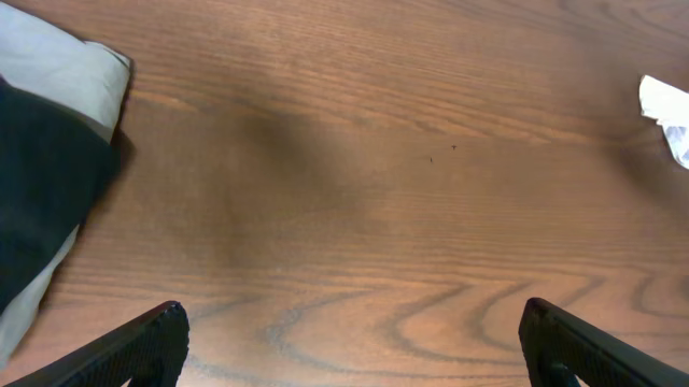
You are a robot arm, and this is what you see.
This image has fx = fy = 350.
Q: Would you need to subtract from the dark garment located at (58, 160)'s x-coordinate to reach the centre's x?
A: no
Q: Panning which way, left or right, would be sensible if you want the dark garment located at (58, 160) centred in the shot?
A: left
Q: Which side of the image, right or left, is nearer to the white garment located at (66, 69)?
A: left
